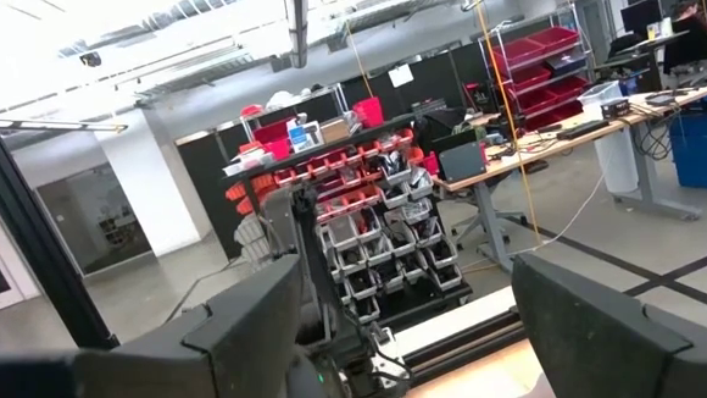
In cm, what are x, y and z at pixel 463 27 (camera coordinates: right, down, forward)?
(149.4, -231.4, 523.3)

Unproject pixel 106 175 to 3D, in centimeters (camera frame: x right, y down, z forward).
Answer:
(-333.7, -32.1, 539.1)

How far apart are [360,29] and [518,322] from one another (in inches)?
200.40

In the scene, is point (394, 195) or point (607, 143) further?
point (607, 143)

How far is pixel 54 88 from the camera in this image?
160.64 inches

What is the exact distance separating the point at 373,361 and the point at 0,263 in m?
6.402

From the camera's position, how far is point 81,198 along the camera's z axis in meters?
5.405

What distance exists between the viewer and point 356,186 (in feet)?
7.617

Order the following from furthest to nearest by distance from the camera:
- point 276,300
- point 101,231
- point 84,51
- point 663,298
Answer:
point 101,231 → point 84,51 → point 663,298 → point 276,300

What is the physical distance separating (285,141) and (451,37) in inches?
147.09

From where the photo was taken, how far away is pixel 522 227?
10.588 ft

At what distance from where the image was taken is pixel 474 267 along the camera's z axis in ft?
9.228

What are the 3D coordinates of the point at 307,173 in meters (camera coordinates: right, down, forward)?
(-0.262, -0.144, 2.287)

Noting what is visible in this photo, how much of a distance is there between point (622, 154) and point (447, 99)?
8.218ft

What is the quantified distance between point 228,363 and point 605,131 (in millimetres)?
2691

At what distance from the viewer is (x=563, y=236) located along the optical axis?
2.855 meters

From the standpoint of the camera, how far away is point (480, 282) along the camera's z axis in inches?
102.44

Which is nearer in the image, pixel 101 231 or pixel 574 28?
pixel 574 28

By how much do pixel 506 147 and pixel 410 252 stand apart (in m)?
0.957

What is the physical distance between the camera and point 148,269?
553.1 cm

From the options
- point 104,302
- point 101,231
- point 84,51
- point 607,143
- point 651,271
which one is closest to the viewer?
point 651,271

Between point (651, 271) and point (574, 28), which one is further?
point (574, 28)

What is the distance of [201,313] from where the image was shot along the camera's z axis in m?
0.070
